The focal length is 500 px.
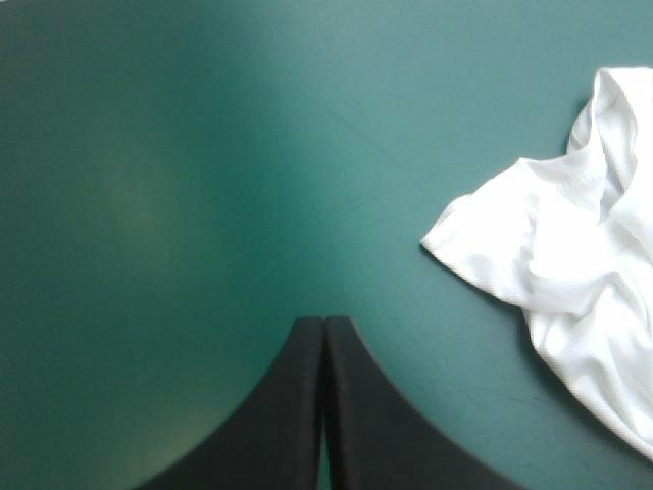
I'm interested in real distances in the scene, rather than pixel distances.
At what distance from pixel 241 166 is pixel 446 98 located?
0.176m

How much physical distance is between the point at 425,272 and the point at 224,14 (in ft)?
0.984

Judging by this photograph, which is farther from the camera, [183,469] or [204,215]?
[204,215]

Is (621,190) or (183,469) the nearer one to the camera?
(183,469)

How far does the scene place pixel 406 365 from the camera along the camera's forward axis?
348 mm

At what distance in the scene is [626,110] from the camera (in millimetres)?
385

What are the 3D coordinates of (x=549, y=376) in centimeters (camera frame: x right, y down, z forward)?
(14.9, 10.3, 33.4)

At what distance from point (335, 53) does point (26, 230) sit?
0.988ft

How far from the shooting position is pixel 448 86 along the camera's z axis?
41.3 cm

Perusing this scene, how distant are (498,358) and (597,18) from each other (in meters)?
0.287

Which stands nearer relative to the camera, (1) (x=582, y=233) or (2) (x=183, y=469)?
(2) (x=183, y=469)

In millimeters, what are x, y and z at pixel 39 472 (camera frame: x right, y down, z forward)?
(-201, 179, 362)

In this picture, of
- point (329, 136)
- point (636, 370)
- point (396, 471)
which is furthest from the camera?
point (329, 136)

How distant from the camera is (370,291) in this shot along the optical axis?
0.368 meters

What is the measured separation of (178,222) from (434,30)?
0.269m

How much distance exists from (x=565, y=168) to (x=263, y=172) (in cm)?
23.0

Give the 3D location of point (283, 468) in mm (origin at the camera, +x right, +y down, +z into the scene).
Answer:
(-5, 30, 62)

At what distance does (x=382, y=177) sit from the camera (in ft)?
1.297

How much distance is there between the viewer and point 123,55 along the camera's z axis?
47.1 cm

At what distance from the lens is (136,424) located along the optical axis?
36.2cm

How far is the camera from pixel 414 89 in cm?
41.7

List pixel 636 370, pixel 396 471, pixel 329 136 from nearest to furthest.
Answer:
pixel 396 471
pixel 636 370
pixel 329 136

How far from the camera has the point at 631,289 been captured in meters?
0.335
